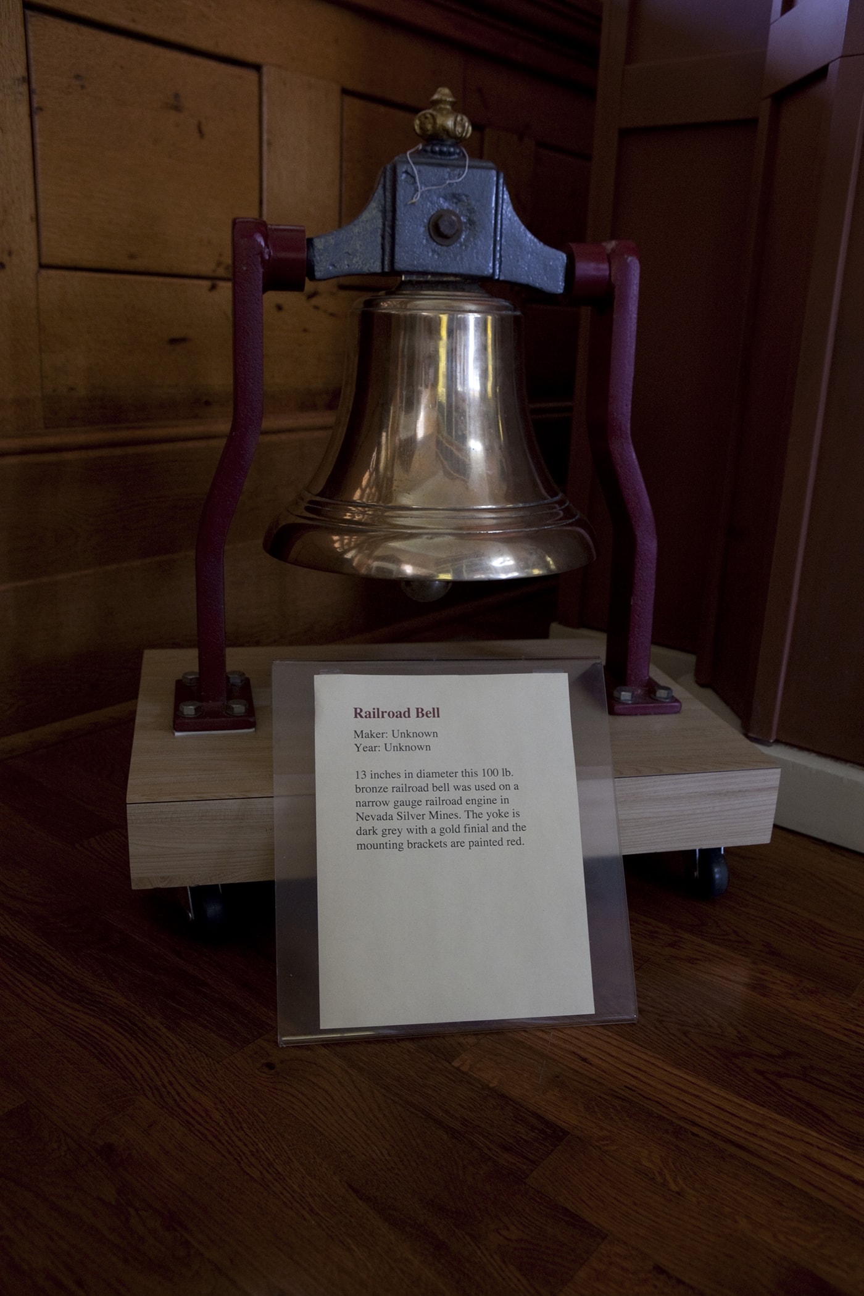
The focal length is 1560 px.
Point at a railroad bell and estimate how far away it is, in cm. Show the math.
Pixel: (434, 415)
Edge pixels: (253, 726), (450, 94)
Size in the image = sqrt((450 - 253)^2 + (726 - 94)^2) = 662 px
Physical size: about 60.5 cm
Distance = focal length * physical size / size in the image = 1560 * 60.5 / 662 = 142.6 cm
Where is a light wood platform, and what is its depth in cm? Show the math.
Pixel: (236, 779)
Edge pixels: (132, 774), (775, 769)
Size in the image = sqrt((775 - 132)^2 + (774 - 769)^2) = 643 px
Physical size: about 58.8 cm
Distance = focal length * physical size / size in the image = 1560 * 58.8 / 643 = 142.7 cm
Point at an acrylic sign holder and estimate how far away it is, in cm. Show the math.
Pixel: (303, 844)
Edge pixels: (275, 839), (619, 851)
Size in the image = sqrt((619 - 275)^2 + (851 - 839)^2) = 344 px
Physical size: about 29.1 cm
Distance = focal length * physical size / size in the image = 1560 * 29.1 / 344 = 132.0 cm
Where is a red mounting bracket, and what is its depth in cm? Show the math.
Pixel: (228, 480)
Edge pixels: (201, 732), (267, 227)
Size in the image = sqrt((267 - 201)^2 + (732 - 227)^2) = 509 px
Physical size: about 46.6 cm
Distance = focal length * physical size / size in the image = 1560 * 46.6 / 509 = 142.8 cm
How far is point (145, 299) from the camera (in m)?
1.78
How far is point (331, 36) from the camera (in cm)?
189.8
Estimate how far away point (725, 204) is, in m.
1.76
